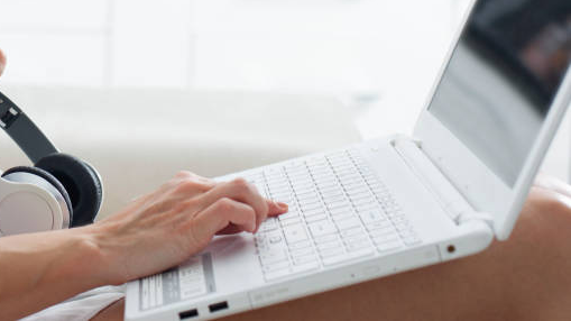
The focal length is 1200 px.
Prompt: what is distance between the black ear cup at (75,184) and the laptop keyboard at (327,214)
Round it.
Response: 10 in

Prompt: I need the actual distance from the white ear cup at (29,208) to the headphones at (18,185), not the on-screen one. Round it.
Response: 1 in

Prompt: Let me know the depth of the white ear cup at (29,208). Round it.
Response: 40 in

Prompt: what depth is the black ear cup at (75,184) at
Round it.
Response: 44 in

